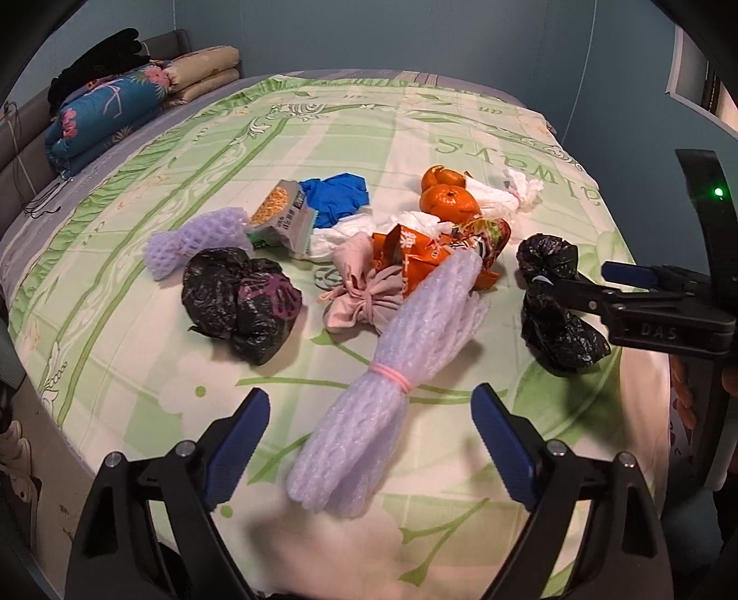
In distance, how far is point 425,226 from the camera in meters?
0.25

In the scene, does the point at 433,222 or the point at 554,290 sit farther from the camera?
the point at 433,222

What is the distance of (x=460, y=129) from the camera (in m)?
0.45

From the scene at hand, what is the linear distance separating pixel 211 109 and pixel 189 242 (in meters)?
0.90

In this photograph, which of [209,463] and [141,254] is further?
[141,254]

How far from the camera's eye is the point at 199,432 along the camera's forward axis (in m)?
0.15

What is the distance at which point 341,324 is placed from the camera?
0.19 meters

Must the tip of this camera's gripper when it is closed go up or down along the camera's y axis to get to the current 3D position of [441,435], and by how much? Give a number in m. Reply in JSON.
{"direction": "down", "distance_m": 0.038}

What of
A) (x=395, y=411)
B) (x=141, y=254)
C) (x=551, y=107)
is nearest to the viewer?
(x=395, y=411)

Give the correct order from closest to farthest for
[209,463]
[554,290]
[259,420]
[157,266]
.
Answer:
[209,463] < [259,420] < [554,290] < [157,266]

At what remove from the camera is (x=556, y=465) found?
0.06 metres

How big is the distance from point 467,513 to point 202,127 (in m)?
0.87

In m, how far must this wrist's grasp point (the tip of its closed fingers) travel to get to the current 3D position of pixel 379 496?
0.07

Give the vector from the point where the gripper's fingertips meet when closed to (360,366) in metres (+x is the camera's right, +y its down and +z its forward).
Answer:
(-0.005, 0.000, 0.055)

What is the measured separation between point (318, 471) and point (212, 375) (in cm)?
11.5

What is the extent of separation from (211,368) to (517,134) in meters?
0.73

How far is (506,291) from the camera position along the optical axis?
22.9cm

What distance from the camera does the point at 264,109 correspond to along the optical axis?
22.22 inches

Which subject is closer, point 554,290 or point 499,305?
point 554,290

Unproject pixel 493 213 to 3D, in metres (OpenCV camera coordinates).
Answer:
(0.138, -0.111, 0.281)

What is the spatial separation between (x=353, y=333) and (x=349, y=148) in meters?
0.34

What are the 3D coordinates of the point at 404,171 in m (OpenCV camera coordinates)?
(0.048, -0.194, 0.351)

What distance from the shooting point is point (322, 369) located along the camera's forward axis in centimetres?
18.4

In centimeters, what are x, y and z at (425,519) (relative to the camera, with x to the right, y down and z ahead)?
(3.2, 11.5, 12.6)

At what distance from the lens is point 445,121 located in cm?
47.5

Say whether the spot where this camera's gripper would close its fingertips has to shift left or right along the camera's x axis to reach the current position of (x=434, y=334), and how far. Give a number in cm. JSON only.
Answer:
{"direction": "right", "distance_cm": 3.2}

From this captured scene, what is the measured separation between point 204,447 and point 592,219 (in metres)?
0.51
